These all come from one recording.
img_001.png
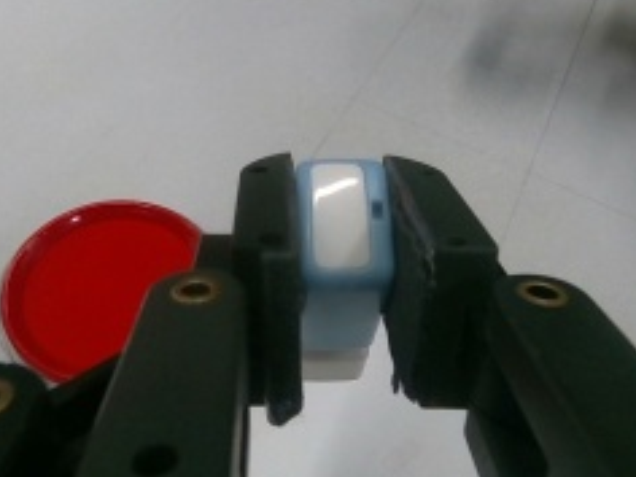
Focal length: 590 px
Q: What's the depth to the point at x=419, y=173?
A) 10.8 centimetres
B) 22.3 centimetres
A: A
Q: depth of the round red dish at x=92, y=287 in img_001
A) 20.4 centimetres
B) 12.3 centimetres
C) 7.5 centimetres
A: A
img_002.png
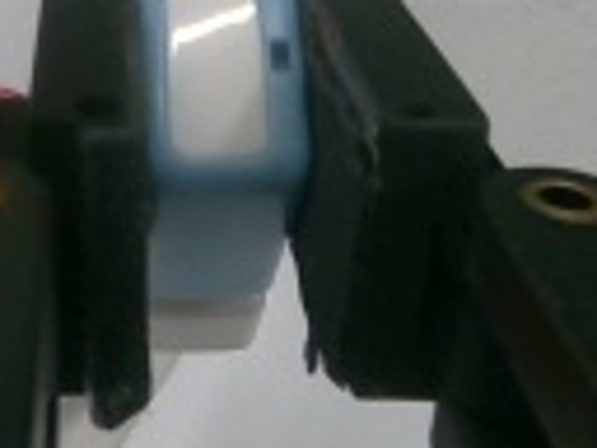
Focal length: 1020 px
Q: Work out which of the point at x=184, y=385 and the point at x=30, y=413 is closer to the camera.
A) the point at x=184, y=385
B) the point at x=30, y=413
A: B
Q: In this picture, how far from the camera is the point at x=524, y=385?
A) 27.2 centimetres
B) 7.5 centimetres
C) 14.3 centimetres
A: B
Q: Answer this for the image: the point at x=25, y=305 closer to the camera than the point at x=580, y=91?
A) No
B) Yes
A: B
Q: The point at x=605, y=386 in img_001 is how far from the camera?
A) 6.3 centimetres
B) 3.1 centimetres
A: A
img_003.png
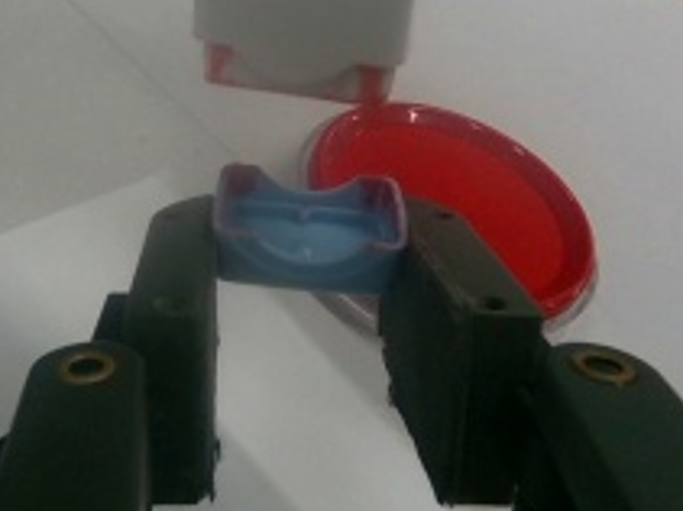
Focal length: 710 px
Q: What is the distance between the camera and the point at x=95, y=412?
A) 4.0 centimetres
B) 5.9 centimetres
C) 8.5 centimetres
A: B
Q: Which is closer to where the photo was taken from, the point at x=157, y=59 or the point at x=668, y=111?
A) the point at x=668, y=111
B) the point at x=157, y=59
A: B
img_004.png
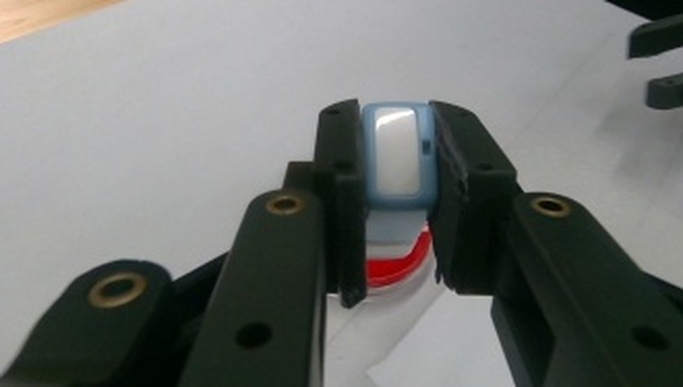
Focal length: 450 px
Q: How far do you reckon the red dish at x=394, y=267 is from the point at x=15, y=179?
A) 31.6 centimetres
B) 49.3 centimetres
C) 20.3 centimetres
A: C
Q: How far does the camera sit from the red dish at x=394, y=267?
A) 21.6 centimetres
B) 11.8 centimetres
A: A
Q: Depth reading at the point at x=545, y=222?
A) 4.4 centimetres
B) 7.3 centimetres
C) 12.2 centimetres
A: B
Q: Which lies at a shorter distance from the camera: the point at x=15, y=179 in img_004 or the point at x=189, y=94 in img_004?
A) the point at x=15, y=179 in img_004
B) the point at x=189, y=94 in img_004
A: A
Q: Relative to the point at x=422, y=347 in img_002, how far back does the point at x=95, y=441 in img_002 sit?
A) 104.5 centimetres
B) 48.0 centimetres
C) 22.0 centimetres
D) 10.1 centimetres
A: D
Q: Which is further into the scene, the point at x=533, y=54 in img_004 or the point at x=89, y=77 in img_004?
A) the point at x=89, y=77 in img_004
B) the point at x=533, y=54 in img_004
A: B
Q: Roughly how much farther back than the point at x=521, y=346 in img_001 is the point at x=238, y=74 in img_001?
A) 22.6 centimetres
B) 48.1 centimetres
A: A
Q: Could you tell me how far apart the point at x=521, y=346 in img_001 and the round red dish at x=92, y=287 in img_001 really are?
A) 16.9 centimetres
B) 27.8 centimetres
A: A
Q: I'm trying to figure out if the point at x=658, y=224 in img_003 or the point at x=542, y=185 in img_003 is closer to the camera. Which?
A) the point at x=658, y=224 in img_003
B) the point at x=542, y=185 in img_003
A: B
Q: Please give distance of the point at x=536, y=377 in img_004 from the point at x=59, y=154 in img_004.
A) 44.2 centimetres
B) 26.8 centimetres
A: B
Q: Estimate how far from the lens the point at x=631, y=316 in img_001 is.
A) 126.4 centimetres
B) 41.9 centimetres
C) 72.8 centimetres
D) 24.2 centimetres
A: D
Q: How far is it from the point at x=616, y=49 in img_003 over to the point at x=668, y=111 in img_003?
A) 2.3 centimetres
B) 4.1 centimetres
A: B
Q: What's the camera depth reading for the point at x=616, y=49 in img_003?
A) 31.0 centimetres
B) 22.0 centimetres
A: A
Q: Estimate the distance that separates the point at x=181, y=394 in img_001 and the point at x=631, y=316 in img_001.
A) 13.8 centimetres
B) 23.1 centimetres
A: B
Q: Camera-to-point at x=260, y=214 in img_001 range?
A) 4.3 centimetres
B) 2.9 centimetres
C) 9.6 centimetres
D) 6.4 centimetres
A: C
